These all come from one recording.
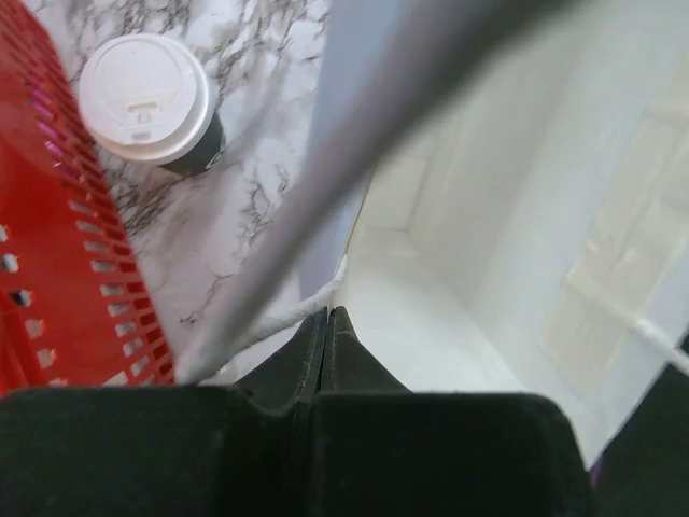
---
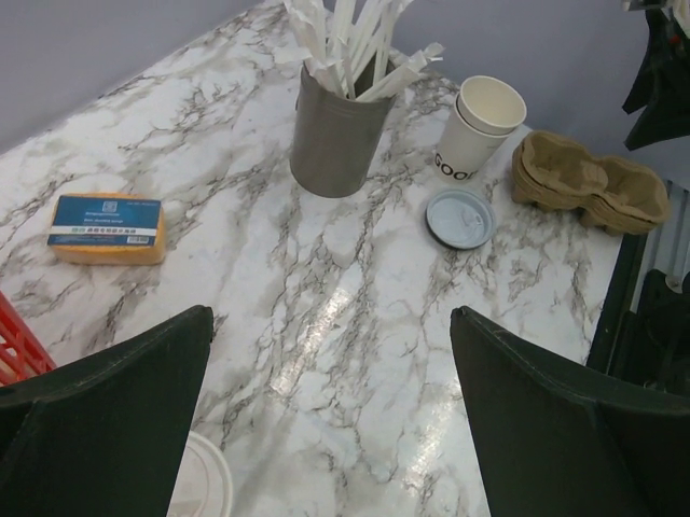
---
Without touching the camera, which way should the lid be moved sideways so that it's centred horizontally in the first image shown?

right

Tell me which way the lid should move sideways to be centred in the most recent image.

left

